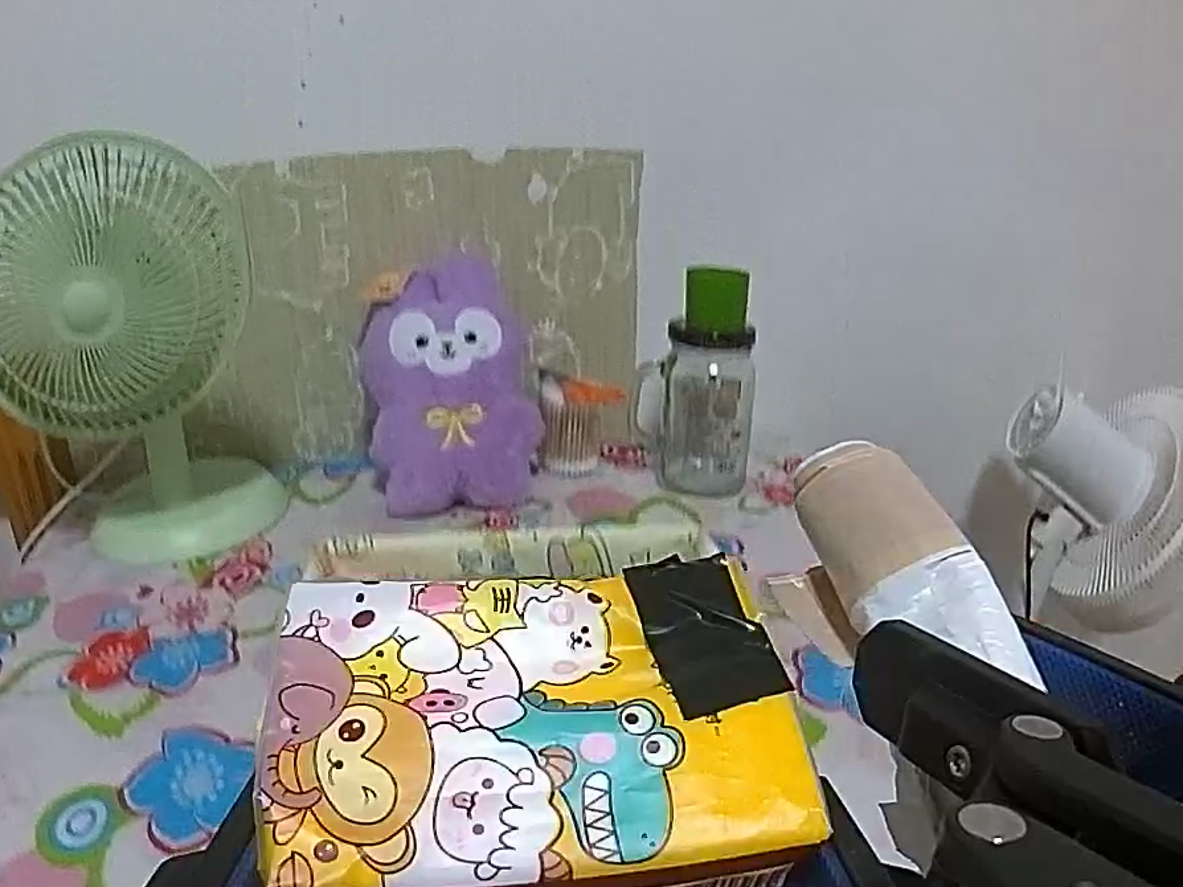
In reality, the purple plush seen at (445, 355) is 0.127 metres wide.
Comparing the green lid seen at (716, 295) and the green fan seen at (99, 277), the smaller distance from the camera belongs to the green fan.
